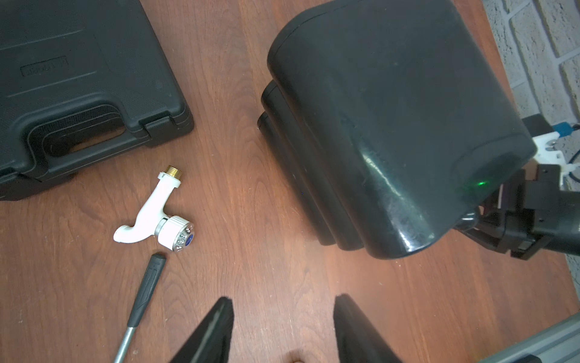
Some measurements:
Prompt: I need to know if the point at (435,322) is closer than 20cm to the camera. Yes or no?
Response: no

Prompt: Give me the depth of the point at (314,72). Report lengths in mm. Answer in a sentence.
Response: The point at (314,72) appears at a camera distance of 162mm.

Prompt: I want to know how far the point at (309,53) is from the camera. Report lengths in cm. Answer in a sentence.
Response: The distance from the camera to the point at (309,53) is 16.1cm.

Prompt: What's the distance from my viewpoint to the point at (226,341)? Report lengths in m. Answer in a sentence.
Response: The point at (226,341) has a depth from the camera of 0.084m.

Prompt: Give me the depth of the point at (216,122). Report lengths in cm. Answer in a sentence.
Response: From the viewpoint of this photo, the point at (216,122) is 31.7cm away.

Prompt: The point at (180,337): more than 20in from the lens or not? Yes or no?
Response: no

